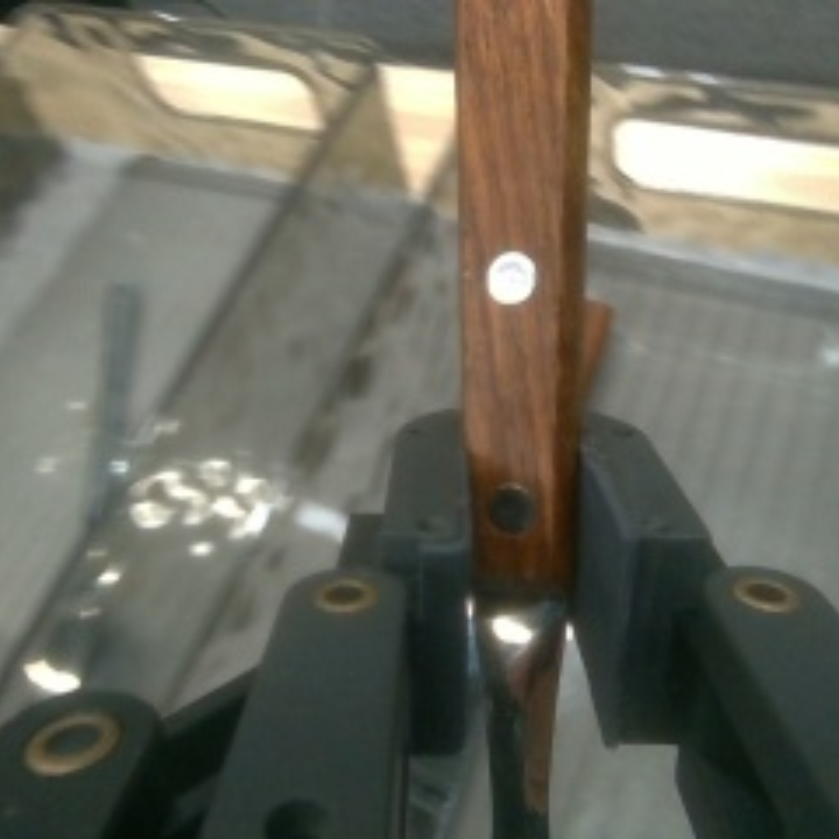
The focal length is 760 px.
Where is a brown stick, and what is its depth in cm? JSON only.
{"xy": [522, 36], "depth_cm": 8.2}
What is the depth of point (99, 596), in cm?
18.6
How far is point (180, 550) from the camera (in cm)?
21.2
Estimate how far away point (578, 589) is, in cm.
9.0
